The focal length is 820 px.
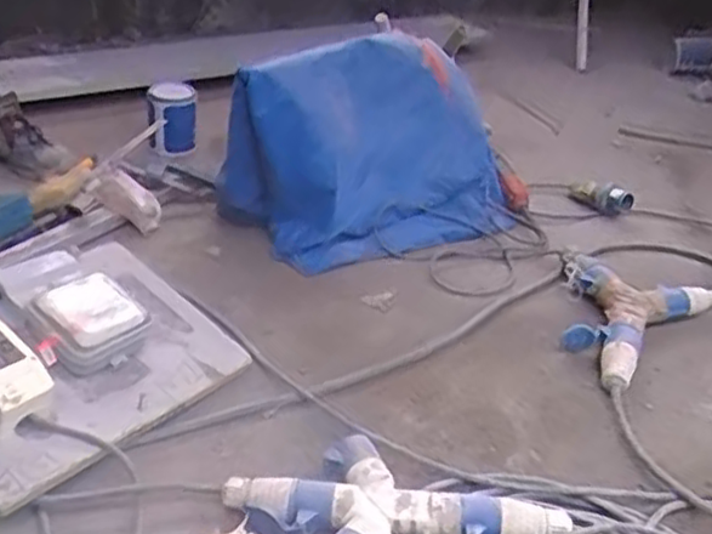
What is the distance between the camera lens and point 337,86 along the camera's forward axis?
57.17 inches

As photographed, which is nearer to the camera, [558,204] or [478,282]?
[478,282]

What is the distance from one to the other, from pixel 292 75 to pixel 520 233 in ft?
1.670

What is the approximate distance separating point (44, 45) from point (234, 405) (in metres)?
1.424

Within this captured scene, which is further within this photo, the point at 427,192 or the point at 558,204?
the point at 558,204

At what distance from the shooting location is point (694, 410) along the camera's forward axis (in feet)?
3.881

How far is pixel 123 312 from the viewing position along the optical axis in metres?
1.021

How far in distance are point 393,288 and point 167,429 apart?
0.488 metres

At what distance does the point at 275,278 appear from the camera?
136.0 centimetres

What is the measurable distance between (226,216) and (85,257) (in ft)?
1.186

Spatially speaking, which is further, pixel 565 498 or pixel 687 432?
pixel 687 432

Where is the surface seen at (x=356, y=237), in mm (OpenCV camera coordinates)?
(0, -53, 1448)

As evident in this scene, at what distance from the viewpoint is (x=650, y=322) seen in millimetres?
1287

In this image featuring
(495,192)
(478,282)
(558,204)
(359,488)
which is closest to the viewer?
(359,488)

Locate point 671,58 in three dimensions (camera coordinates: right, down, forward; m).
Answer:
(0.948, -0.626, 2.497)

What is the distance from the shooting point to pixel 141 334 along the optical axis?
1031 millimetres

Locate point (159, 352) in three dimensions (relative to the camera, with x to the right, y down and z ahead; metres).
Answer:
(-0.262, 0.114, 1.080)

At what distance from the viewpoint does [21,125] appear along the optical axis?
1.553m

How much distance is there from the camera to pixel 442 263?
4.770 ft

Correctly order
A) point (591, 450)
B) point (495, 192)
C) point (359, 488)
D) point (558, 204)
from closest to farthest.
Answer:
point (359, 488)
point (591, 450)
point (495, 192)
point (558, 204)

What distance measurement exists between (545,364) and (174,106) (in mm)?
926

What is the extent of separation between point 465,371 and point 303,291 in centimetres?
30.0

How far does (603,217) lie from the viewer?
1.664 meters
